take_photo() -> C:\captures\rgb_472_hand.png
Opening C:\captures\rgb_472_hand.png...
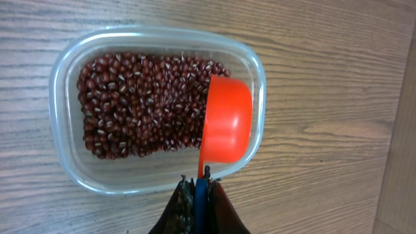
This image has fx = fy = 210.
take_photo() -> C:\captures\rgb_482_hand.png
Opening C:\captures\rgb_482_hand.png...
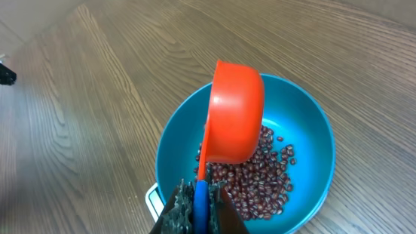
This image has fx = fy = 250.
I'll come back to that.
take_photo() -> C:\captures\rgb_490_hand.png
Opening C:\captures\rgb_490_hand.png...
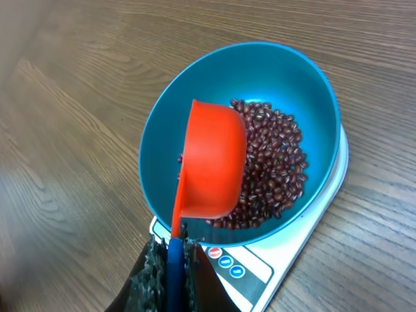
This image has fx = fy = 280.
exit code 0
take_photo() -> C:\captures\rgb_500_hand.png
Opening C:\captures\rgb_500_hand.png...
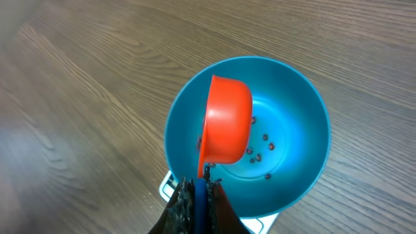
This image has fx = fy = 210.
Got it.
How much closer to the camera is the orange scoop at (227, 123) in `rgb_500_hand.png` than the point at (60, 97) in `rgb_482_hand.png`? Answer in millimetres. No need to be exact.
432 mm.
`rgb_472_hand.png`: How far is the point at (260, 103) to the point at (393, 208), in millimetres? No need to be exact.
471 mm.
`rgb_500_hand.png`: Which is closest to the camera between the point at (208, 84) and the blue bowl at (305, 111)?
The blue bowl at (305, 111).
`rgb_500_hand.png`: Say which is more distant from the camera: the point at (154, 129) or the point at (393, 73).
The point at (154, 129).
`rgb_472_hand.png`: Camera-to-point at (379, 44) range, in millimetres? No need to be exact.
358 mm.
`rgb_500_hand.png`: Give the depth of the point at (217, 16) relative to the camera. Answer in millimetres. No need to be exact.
408 mm.
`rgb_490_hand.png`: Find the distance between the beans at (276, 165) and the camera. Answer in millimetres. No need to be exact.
249 mm.
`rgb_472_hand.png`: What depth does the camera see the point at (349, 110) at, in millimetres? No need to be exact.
357 mm.
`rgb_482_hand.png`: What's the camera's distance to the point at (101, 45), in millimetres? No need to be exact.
606 mm.
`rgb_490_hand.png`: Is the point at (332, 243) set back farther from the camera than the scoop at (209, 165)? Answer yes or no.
Yes.
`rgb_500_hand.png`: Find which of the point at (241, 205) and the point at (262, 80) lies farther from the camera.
The point at (262, 80).
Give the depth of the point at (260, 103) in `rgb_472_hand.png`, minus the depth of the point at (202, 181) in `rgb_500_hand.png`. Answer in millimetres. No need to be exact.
96 mm.
